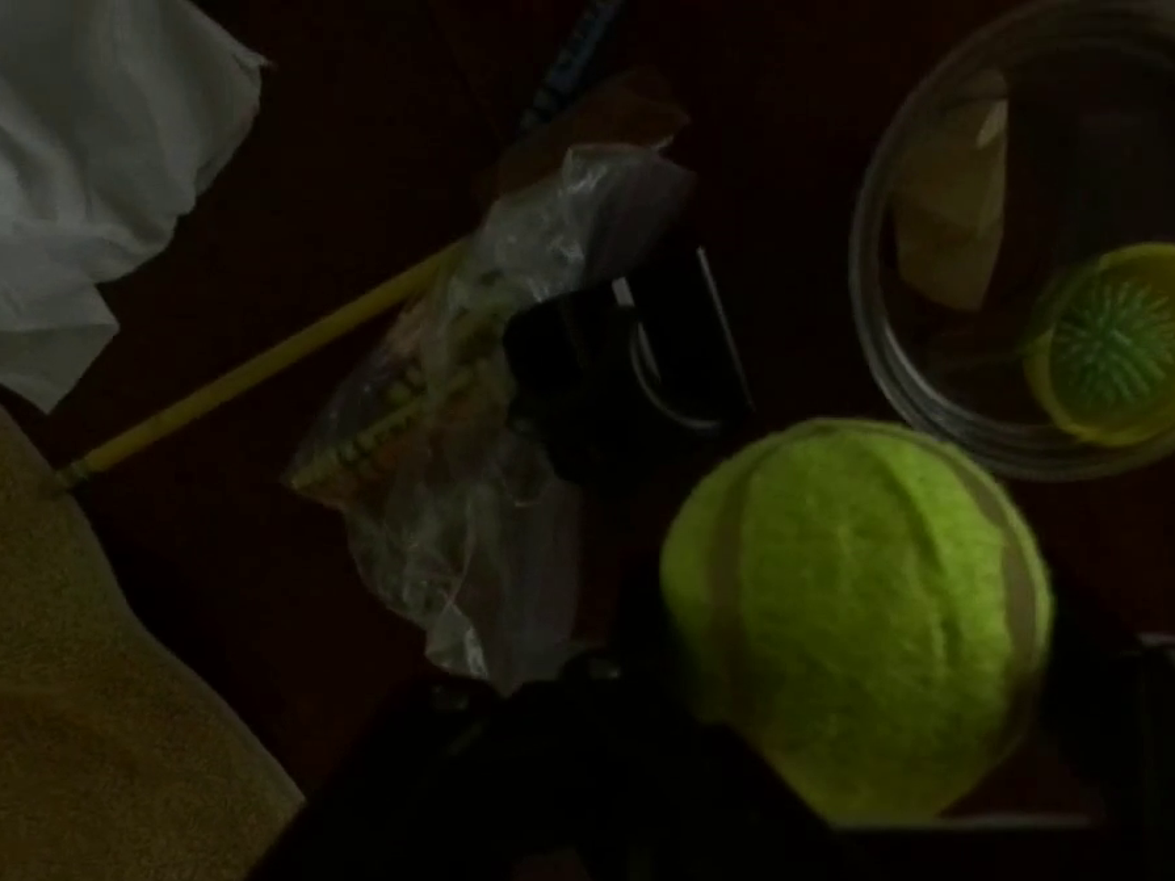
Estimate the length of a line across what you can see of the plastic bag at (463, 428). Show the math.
Real span ≈ 12.5 cm
Endpoints: (413, 622), (526, 188)
Span in pixels = √((526 − 413)² + (622 − 188)²) = 448 px
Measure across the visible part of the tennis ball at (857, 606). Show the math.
Real span ≈ 5.8 cm
Endpoints: (701, 482), (1019, 735)
Span in pixels = √((1019 − 701)² + (735 − 482)²) = 406 px
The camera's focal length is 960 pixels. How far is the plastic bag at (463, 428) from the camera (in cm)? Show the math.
Depth = focal length × real span / span in pixels = 960 × 12.5 / 448 = 26.8 cm
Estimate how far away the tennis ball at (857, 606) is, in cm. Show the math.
Depth = focal length × real span / span in pixels = 960 × 5.8 / 406 = 13.7 cm
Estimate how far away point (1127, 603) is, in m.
0.339
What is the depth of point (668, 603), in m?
0.143
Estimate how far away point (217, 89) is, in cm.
27.0
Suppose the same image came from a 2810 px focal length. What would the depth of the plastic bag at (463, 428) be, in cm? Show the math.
Depth = focal length × real span / span in pixels = 2810 × 12.5 / 448 = 78.4 cm
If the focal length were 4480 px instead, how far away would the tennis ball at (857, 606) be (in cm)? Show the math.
Depth = focal length × real span / span in pixels = 4480 × 5.8 / 406 = 64.0 cm
